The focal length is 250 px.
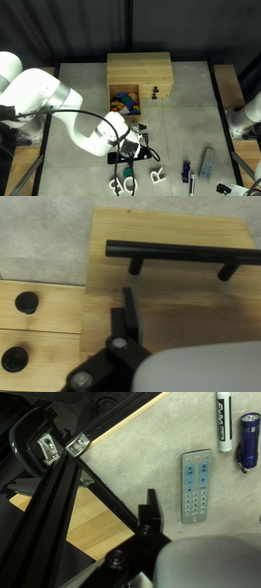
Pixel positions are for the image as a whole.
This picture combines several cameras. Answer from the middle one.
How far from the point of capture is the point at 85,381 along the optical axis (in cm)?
9.5

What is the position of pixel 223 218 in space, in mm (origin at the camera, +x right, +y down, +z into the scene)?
(94, -77, 256)

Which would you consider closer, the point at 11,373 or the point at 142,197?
the point at 142,197

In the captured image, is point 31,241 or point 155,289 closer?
point 155,289

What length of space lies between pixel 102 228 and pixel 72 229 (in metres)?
0.058

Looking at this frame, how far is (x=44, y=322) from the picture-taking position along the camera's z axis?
1.124ft

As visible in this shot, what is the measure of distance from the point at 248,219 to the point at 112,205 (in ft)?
0.463

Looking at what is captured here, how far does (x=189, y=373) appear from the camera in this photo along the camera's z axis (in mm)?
76

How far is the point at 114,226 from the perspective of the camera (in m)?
0.232

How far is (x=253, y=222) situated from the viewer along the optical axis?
26.4 cm

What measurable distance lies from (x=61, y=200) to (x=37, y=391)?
0.225 metres

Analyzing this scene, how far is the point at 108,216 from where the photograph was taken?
23.8 centimetres

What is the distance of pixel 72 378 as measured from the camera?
3.78 inches

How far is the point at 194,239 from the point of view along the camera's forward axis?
0.235m

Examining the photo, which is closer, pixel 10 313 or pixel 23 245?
pixel 23 245

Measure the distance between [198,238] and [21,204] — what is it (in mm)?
176

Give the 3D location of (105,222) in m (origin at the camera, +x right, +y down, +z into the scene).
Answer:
(-0.024, -0.069, 0.234)
